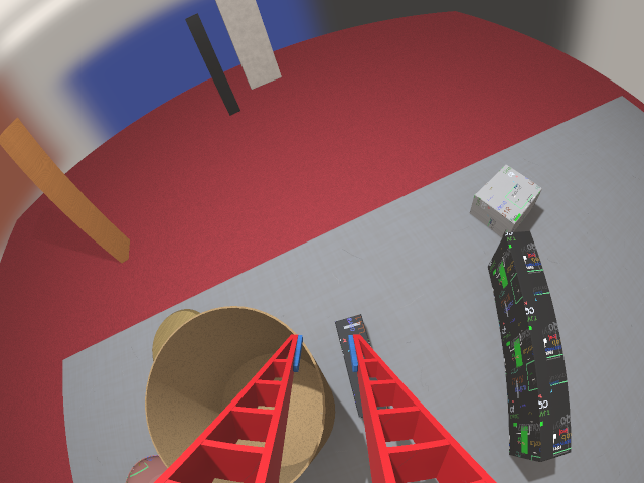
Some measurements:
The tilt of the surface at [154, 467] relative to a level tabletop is 25 degrees.
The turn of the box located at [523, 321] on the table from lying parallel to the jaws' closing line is 86 degrees.
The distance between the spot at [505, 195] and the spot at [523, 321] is 158 millimeters.
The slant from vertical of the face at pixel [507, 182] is 90 degrees.
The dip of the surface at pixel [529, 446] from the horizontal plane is 90 degrees.
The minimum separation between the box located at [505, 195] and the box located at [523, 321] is 31 millimeters.
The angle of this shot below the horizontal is 54 degrees.
